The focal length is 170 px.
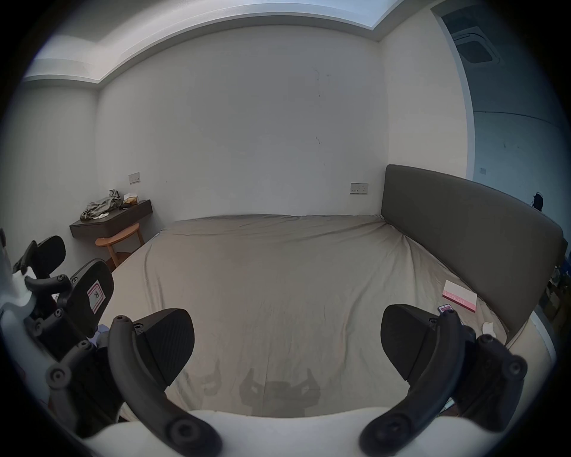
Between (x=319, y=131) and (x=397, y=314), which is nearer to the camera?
(x=397, y=314)

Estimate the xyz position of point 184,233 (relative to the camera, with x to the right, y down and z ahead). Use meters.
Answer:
(-0.787, 0.032, 1.168)

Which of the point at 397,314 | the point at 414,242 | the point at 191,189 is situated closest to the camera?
the point at 397,314

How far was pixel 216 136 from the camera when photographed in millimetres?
1185

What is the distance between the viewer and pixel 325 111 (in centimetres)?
114.2

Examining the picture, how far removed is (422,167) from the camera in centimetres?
88.8

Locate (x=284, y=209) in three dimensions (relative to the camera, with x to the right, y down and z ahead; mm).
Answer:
(-4, -168, 1459)

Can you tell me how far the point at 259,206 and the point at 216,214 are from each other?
1.336 ft

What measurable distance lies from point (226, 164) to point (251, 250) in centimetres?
79.2

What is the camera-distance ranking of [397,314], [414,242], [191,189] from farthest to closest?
[191,189] → [414,242] → [397,314]

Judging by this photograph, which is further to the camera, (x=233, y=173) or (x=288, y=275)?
(x=233, y=173)

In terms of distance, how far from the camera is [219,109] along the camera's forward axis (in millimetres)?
1091

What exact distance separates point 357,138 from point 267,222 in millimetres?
1053

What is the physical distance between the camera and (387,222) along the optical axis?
1323 millimetres

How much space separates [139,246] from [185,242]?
65.2 cm

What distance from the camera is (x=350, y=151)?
1.280 meters

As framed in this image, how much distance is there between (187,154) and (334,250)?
4.573ft

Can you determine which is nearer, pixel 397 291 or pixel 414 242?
pixel 397 291

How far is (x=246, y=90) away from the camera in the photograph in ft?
3.424

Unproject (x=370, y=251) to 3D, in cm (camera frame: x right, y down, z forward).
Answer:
(49.7, 13.2, 90.3)

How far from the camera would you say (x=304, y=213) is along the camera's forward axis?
1.479m

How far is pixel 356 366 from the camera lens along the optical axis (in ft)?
1.115

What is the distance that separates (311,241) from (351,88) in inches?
53.18
